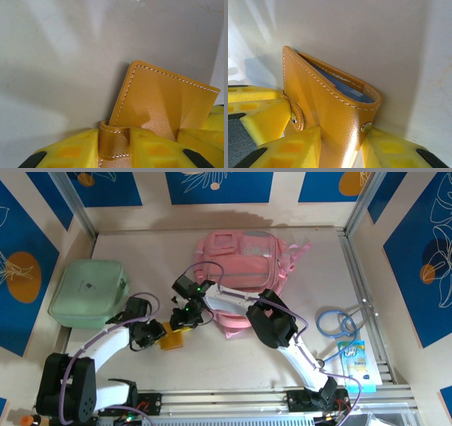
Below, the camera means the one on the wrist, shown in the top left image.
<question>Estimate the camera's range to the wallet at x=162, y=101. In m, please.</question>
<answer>0.093</answer>
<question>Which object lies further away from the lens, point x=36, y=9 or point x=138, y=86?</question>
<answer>point x=138, y=86</answer>
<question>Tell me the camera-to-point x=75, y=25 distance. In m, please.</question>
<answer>0.073</answer>
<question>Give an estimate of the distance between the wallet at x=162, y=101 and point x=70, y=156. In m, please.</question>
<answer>0.063</answer>
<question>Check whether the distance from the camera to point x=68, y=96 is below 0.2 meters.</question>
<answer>Yep.</answer>
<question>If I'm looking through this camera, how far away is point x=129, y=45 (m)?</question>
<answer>0.087</answer>
